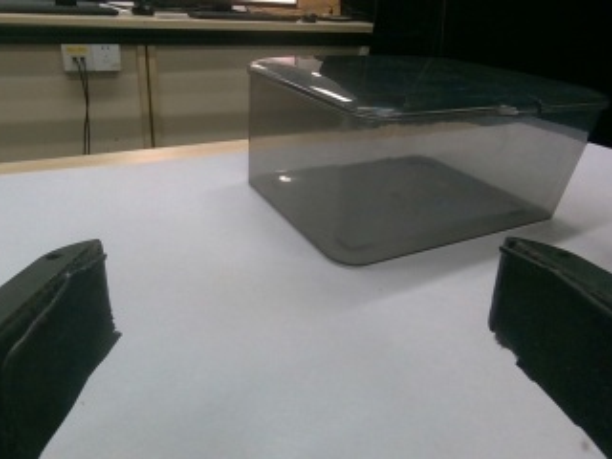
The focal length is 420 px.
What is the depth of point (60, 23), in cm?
92.8
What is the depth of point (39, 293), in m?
0.07
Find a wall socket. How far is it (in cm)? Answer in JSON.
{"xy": [102, 54], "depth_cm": 128.8}
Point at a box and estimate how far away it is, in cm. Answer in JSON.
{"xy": [417, 150], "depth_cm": 23.8}
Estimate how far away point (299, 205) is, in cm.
29.8
